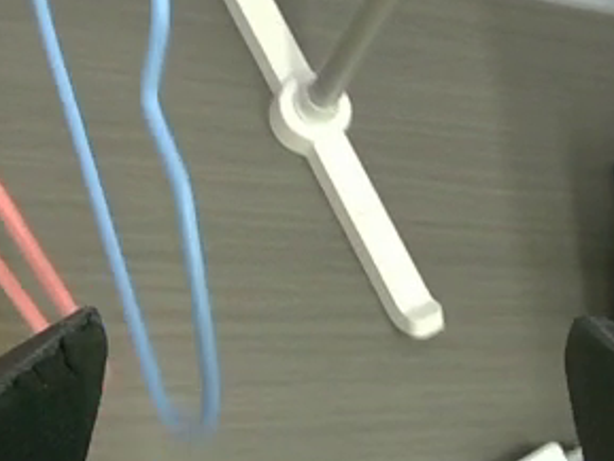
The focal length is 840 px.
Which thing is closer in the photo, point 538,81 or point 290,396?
point 290,396

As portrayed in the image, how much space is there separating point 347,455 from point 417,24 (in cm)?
37.2

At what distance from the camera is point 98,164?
584 mm

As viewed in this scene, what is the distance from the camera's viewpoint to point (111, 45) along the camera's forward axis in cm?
61.9

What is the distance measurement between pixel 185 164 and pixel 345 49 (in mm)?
145

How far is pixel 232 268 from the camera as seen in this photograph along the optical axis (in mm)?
590

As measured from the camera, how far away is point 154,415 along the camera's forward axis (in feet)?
1.77

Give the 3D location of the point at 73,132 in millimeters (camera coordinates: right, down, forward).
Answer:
(-157, -66, 575)

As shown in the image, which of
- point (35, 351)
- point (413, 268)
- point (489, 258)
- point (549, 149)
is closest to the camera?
point (35, 351)

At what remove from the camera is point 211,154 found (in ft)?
2.02

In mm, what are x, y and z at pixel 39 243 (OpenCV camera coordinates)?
(-173, 8, 553)

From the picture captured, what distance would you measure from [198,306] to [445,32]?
341mm

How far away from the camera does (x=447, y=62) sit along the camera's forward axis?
2.352 feet

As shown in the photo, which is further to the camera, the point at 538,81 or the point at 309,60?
the point at 538,81

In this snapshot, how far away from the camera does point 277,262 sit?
1.977 feet

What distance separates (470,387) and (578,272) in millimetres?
150

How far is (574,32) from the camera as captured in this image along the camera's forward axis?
0.78m

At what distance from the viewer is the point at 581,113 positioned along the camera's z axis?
748 mm

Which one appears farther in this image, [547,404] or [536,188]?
[536,188]

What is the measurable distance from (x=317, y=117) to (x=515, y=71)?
0.737 feet

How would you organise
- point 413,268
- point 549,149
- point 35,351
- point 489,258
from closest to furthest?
1. point 35,351
2. point 413,268
3. point 489,258
4. point 549,149

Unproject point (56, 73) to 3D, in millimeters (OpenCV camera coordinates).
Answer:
(-172, -109, 586)

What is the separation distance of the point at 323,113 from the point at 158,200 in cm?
13.5
